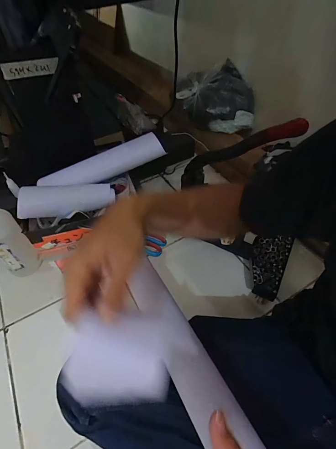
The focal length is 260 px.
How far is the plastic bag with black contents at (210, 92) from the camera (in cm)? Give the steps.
Edges: (176, 96), (254, 96)
True size ≈ 28.0 cm
Size in the image = 254 − 176 = 78 px
Distance = focal length × true size / size in the image = 260 × 28.0 / 78 = 93.3 cm
